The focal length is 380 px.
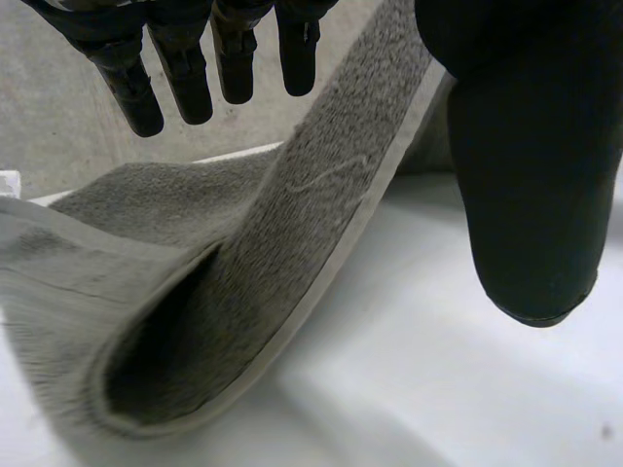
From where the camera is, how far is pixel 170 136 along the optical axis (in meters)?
0.672

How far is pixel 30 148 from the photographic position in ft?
1.830

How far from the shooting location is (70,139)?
1.916ft

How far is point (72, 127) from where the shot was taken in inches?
22.90

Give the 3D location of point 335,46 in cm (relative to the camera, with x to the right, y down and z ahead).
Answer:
(4.9, -41.3, 82.2)

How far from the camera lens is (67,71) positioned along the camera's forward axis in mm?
559

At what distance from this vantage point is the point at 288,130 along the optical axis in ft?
2.653

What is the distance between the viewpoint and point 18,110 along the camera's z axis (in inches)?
21.20

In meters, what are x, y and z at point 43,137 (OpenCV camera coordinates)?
(-0.401, -0.148, 0.564)

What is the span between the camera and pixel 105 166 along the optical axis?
2.046 feet

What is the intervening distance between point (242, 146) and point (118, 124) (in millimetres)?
227

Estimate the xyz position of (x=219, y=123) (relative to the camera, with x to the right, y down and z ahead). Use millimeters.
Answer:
(-175, -214, 718)

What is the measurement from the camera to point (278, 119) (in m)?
0.790
